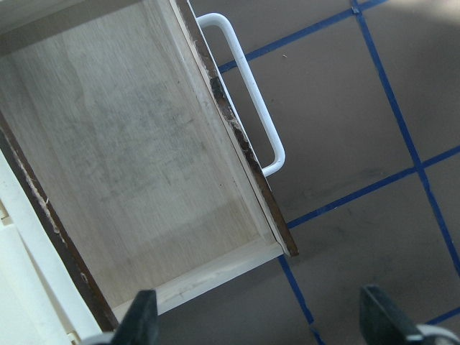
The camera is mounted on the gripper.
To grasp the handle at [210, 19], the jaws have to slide left.
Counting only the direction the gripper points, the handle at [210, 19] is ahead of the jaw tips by 0.167 m.
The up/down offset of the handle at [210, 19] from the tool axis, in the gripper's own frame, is 0.183 m up.
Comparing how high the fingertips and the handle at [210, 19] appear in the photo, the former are lower.
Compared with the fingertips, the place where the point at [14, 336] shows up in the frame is lower.
